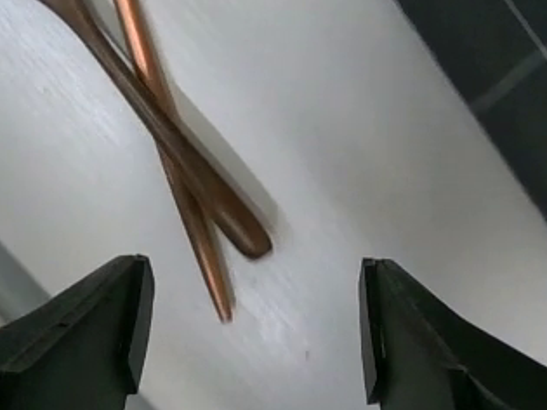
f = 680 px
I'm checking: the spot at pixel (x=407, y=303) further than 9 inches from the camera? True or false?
false
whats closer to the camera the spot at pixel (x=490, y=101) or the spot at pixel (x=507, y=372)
spot at pixel (x=507, y=372)
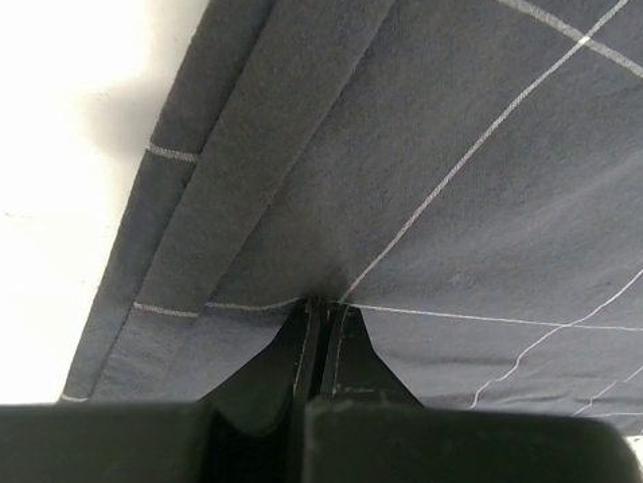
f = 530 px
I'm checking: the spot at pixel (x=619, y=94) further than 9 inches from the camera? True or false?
false
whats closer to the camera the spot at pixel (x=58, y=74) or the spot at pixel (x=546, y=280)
spot at pixel (x=58, y=74)
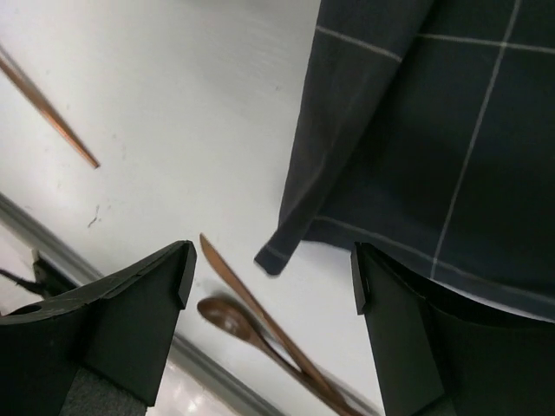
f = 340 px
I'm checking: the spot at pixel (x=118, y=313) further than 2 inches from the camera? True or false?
true
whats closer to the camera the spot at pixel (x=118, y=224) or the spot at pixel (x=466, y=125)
spot at pixel (x=466, y=125)
